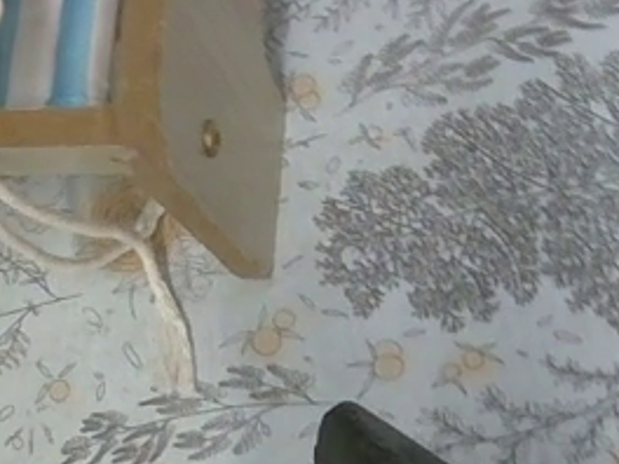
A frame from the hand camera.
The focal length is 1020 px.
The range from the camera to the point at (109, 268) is 0.421 meters.
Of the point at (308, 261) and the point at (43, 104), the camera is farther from the point at (308, 261).
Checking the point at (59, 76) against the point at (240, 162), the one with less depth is the point at (59, 76).
